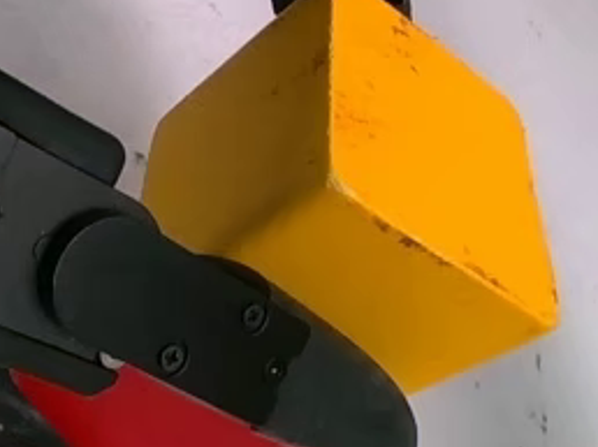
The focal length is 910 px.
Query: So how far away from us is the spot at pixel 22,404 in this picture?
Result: roughly 18.5 cm
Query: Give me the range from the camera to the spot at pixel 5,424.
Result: roughly 18.2 cm
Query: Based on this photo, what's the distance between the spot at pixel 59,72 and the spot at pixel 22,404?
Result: roughly 8.3 cm
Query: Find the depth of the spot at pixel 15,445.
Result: roughly 18.2 cm
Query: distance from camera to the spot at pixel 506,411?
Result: roughly 32.8 cm
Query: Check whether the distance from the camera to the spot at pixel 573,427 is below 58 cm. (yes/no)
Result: yes
